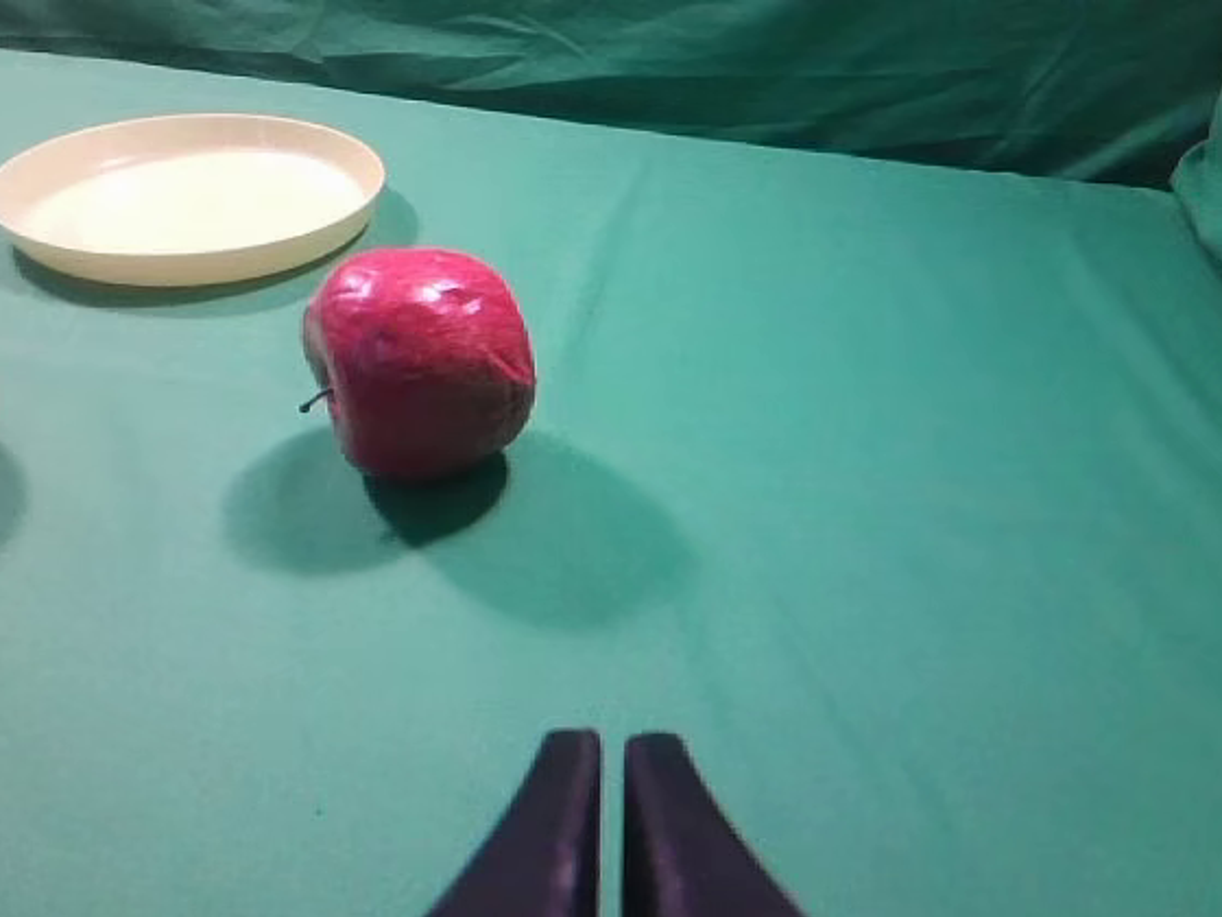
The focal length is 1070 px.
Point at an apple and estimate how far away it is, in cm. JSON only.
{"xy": [417, 361], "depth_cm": 33.7}
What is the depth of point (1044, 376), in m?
0.461
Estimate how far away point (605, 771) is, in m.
0.289
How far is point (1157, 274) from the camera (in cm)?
54.4
